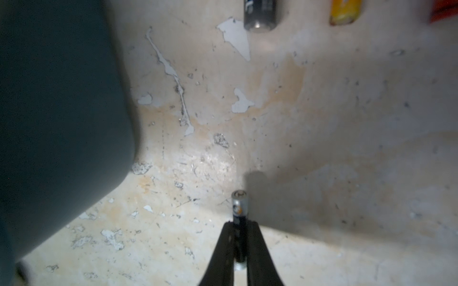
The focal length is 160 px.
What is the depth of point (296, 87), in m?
0.076
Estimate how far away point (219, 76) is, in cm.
8.2
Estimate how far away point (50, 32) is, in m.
0.057
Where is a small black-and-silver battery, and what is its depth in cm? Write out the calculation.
Location: (260, 18)
Opposite edges: (244, 16), (275, 16)
Apparent size = 275 − 244 = 31 px
Actual size ≈ 1.2 cm
Distance from the camera = focal length × actual size ÷ apparent size = 160 × 1.2 ÷ 31 = 6.2 cm
